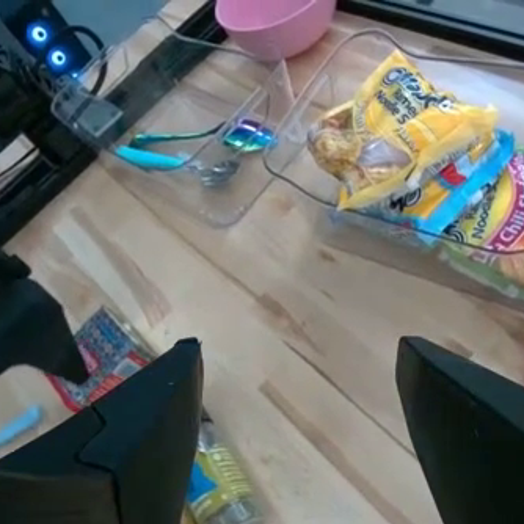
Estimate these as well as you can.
**Question:** What lateral offset do the fingertips have to make up to be aligned with the yellow noodle packet at (385, 140)? Reply in plain English.
**Answer:** About 76 mm to the right, I think.

**Question:** Along the approach direction, how far must the gripper still advance to reach the yellow noodle packet at (385, 140)? Reply in plain English.
**Answer:** 277 mm or so.

**Question:** What vertical correction in the tool frame aligns the tool tip with the yellow noodle packet at (385, 140)? Reply in plain English.
**Answer:** 23 mm up.

